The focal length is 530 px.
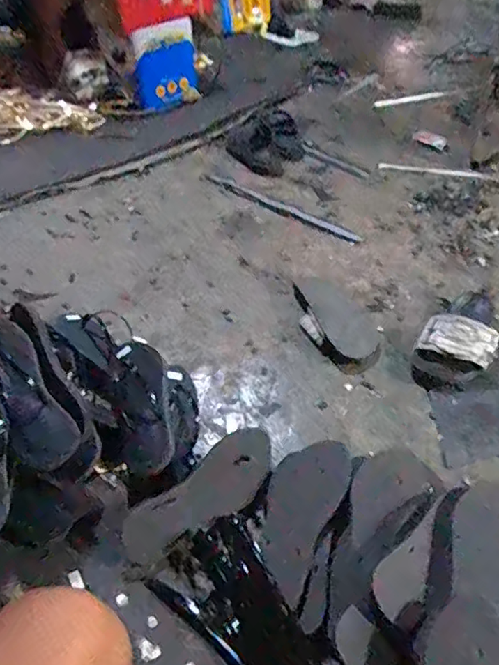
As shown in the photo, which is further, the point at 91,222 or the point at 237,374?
the point at 91,222

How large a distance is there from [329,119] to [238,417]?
117.7 cm

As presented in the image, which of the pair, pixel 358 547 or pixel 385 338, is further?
pixel 385 338

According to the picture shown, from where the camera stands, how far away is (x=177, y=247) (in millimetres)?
1167

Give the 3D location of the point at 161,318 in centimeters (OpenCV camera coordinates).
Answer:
(-16.8, -2.6, 101.7)

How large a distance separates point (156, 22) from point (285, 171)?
622mm

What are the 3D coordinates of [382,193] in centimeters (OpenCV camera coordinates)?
(34.0, -35.4, 135.6)

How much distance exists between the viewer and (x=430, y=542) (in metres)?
0.600

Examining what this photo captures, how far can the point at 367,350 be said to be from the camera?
2.937ft

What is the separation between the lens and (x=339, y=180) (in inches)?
55.15

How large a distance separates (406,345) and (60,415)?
1.920 ft

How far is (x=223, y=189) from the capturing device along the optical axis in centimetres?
136.0

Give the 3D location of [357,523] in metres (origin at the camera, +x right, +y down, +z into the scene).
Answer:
(0.131, 0.232, 0.645)

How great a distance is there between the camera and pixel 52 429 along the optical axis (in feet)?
2.125

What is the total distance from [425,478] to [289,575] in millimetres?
212

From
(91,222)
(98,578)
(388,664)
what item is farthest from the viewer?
(91,222)

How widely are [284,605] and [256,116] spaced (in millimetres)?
1427

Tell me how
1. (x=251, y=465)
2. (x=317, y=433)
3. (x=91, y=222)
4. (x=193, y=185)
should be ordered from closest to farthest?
1. (x=251, y=465)
2. (x=317, y=433)
3. (x=91, y=222)
4. (x=193, y=185)

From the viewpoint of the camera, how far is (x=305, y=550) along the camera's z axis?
63.3 cm

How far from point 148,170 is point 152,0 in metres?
0.503

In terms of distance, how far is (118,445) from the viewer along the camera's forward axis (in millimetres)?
735

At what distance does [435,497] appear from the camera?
0.650 m
